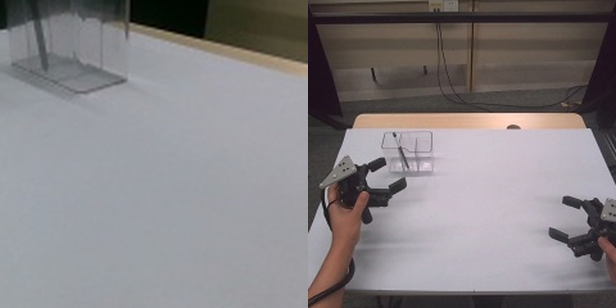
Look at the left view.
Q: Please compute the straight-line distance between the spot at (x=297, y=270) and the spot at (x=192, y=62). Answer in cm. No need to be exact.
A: 31 cm.
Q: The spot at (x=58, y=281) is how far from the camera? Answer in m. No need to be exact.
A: 0.23 m.
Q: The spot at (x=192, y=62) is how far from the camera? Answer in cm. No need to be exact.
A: 52 cm.
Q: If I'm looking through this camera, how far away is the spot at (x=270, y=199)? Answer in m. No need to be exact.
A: 0.30 m.
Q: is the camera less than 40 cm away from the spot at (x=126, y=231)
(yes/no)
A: Yes.
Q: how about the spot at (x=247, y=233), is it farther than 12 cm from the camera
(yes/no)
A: Yes.
